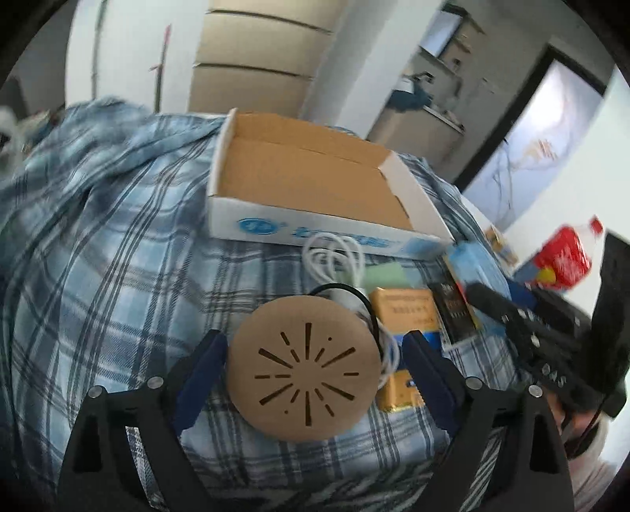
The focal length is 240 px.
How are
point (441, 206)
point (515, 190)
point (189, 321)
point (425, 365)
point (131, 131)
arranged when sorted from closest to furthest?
point (425, 365) < point (189, 321) < point (131, 131) < point (441, 206) < point (515, 190)

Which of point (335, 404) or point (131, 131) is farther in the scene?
point (131, 131)

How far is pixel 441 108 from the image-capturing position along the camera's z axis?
1517mm

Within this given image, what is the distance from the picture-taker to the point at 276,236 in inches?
6.88

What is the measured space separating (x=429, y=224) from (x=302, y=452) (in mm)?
265

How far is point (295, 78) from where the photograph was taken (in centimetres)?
80.9

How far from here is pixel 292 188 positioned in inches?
9.52

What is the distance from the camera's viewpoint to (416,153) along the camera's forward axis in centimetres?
148.7

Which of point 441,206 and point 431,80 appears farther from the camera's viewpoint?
point 431,80

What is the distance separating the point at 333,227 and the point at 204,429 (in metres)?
0.157

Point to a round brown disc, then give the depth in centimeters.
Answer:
[303,370], 10.3 centimeters

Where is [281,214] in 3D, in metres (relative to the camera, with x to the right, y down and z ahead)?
(-0.022, -0.034, 0.157)

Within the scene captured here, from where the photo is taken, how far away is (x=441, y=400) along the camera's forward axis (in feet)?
0.222

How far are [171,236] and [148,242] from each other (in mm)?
19

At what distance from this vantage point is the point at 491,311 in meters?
0.135

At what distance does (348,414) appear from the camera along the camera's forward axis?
0.099 m

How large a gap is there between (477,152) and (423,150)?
564mm

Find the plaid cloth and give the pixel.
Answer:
[98, 275]

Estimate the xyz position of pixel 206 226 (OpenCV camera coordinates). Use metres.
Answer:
(-0.084, -0.030, 0.173)
